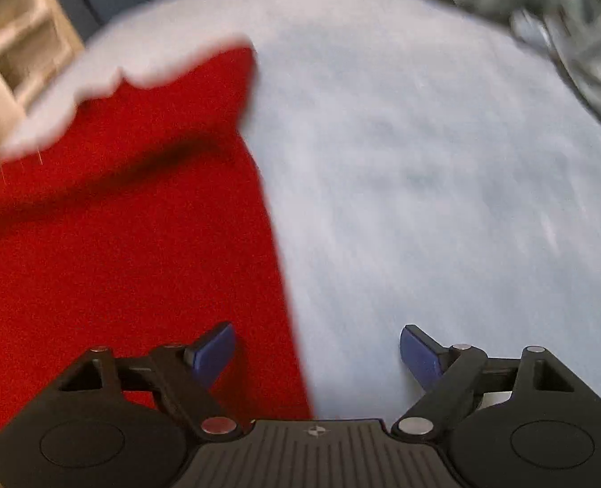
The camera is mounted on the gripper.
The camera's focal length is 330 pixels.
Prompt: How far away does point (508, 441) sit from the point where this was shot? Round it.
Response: 2 in.

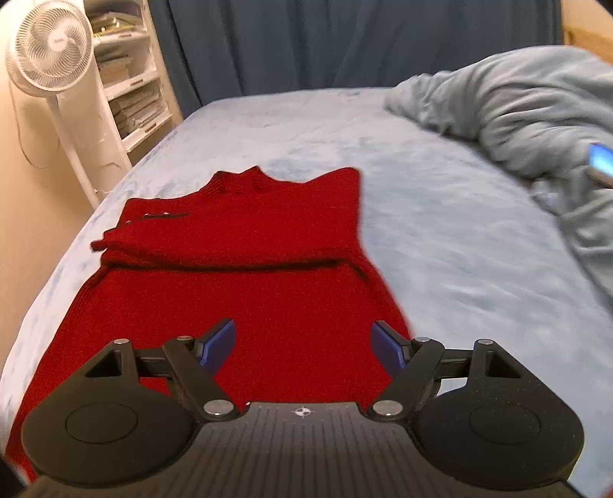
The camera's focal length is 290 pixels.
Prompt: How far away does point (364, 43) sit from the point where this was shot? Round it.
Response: 38 in.

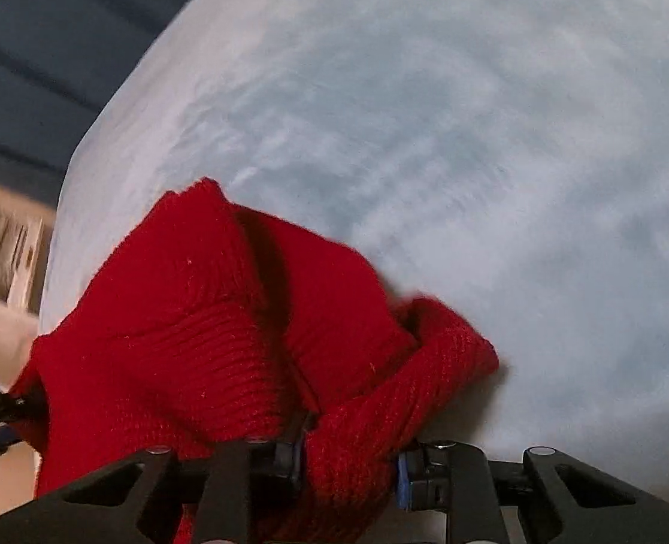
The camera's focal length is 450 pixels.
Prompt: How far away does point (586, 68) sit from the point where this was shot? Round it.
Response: 7 in.

